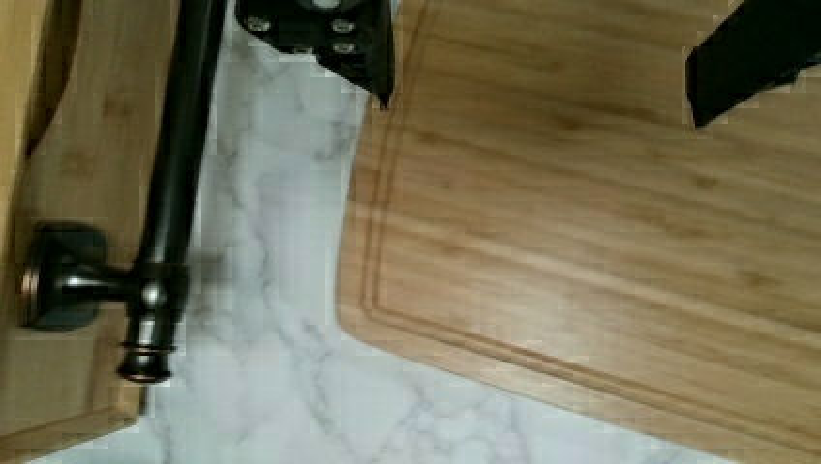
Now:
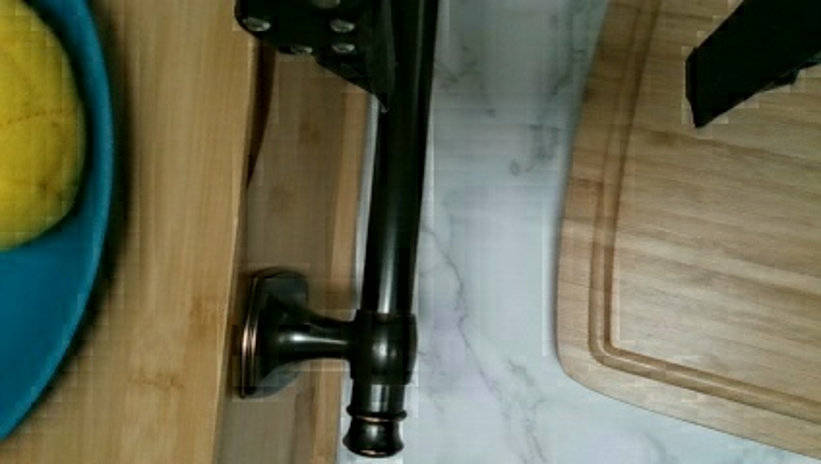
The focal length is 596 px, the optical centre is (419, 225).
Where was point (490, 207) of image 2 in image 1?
[295, 189]
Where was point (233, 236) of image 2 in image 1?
[14, 185]
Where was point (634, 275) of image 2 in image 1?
[398, 247]
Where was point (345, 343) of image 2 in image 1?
[121, 286]
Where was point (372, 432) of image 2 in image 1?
[141, 360]
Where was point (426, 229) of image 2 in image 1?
[239, 204]
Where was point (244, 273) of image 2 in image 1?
[32, 220]
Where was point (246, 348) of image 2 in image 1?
[27, 289]
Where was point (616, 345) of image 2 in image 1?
[382, 304]
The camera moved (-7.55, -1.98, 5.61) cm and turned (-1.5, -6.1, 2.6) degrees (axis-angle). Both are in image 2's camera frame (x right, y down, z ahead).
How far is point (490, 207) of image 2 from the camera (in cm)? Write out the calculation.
In image 1: (295, 189)
Lens distortion: small
With the camera's turn undone = (295, 189) rotated by (1.5, 6.1, -2.6) degrees = (358, 178)
Disparity in x = 358 - 490 = -132 px
Pixels from centre = 358 - 419 = -61 px
Depth = (focal length × move right - pixels from centre × move ahead) / disparity = (596 × (-7.55) - (-61) × 5.61) / (-132) = (-4499.8 - (-342.21)) / (-132) = -4157.59 / (-132) = 31.5 cm
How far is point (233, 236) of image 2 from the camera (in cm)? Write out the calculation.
In image 1: (14, 185)
Lens distortion: small
With the camera's turn undone = (14, 185) rotated by (1.5, 6.1, -2.6) degrees = (99, 188)
Disparity in x = 99 - 233 = -134 px
Pixels from centre = 99 - 419 = -320 px
Depth = (focal length × move right - pixels from centre × move ahead) / disparity = (596 × (-7.55) - (-320) × 5.61) / (-134) = (-4499.8 - (-1795.2)) / (-134) = -2704.6 / (-134) = 20.2 cm
